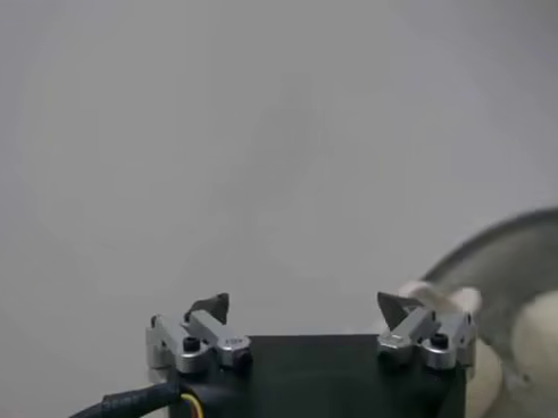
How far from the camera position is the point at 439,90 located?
24.01 inches

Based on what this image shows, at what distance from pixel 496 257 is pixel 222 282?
0.386 m

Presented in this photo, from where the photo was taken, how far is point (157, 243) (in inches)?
22.80

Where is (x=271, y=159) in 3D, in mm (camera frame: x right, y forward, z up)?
(-12, 592, 78)

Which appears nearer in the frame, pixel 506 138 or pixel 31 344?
pixel 31 344

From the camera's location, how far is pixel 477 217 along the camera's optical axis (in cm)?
59.9

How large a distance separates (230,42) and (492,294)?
50.8cm

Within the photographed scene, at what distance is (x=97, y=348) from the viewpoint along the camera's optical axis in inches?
22.32

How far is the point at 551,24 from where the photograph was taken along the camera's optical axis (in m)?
0.629

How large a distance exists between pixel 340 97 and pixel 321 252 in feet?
0.823

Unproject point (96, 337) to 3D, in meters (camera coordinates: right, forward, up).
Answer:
(-0.279, 0.568, -0.196)

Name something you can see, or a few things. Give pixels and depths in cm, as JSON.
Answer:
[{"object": "steamer", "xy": [554, 223], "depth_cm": 28.9}]

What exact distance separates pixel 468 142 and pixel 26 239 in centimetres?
71.3

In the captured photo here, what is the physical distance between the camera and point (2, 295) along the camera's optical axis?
0.562 m

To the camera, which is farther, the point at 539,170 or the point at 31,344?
the point at 539,170

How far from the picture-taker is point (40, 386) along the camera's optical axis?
0.560 m

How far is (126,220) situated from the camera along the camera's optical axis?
578 mm
